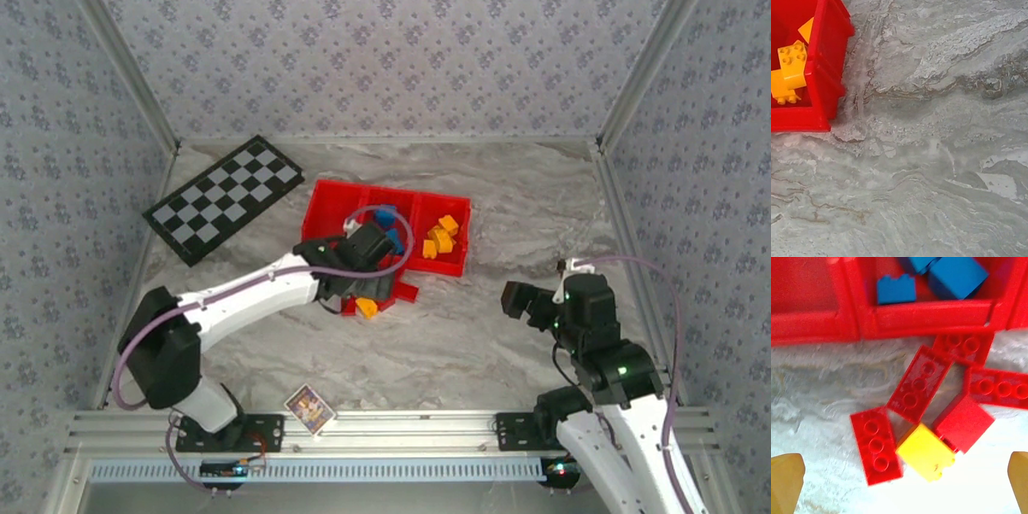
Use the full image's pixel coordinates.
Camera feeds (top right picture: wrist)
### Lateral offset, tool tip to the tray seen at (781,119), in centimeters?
left: 11.2 cm

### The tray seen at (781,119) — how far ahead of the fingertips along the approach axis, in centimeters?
about 21.2 cm

